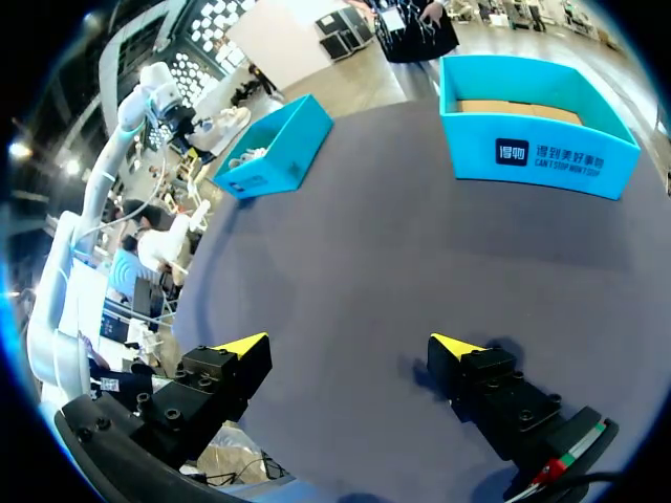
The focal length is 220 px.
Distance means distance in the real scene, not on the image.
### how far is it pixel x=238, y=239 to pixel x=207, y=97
742 centimeters

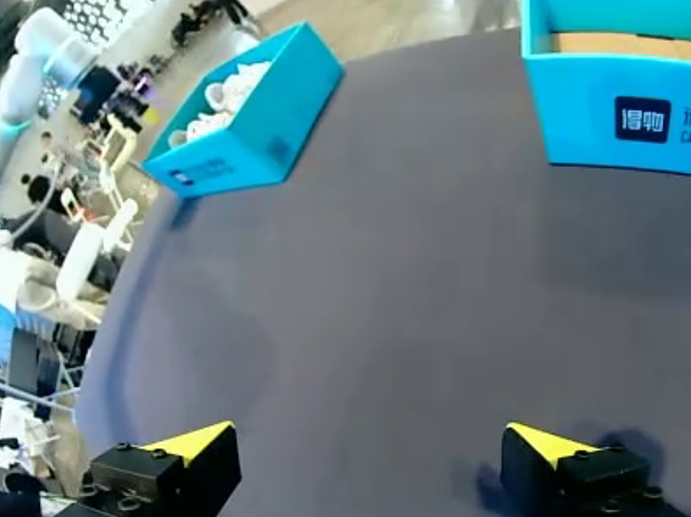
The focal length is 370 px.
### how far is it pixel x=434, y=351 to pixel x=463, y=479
12 centimeters

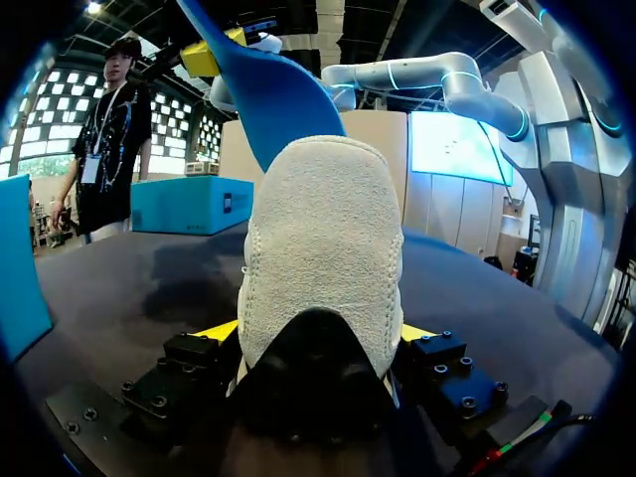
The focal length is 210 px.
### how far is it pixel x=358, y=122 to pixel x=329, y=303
243 centimeters

